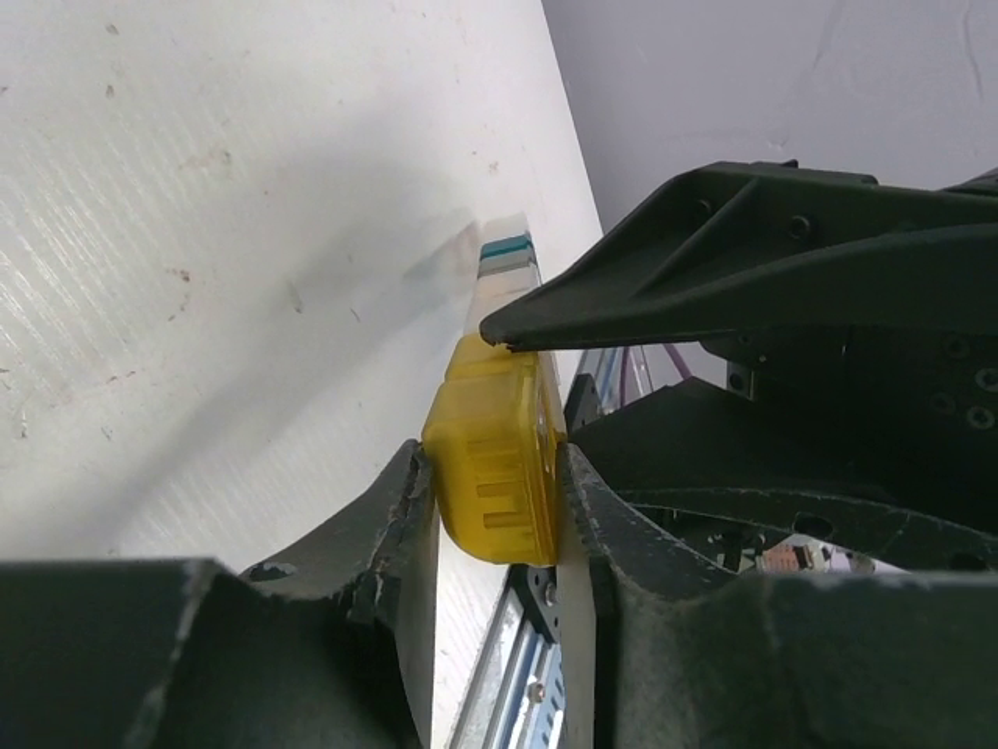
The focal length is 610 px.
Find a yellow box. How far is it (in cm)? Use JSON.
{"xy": [493, 429], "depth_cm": 12.2}
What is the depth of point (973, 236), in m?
0.111
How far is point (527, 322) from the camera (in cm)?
14.6
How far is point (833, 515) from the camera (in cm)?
15.1
